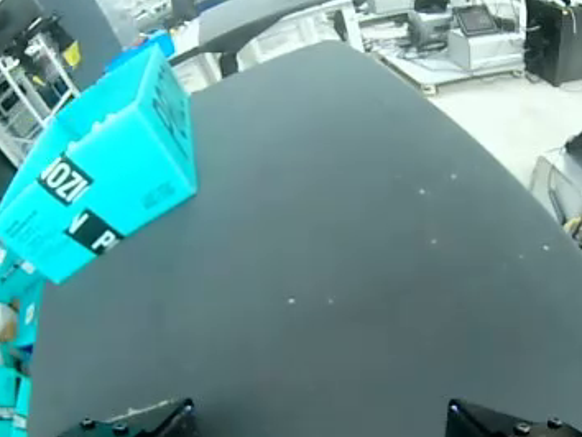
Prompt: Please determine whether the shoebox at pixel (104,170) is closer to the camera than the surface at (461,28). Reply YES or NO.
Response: YES

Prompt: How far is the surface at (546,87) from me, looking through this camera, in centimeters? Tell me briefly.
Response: The distance from the camera to the surface at (546,87) is 160.3 centimeters.

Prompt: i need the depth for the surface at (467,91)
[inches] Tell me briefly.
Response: In camera coordinates, the surface at (467,91) has a depth of 68.2 inches.

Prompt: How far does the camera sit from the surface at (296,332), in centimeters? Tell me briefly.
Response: The surface at (296,332) sits 28.1 centimeters from the camera.

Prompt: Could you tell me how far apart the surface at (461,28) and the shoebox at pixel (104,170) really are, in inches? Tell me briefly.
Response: The distance separating the surface at (461,28) and the shoebox at pixel (104,170) is roughly 77.7 inches.

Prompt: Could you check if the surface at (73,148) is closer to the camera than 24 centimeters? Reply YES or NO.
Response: NO

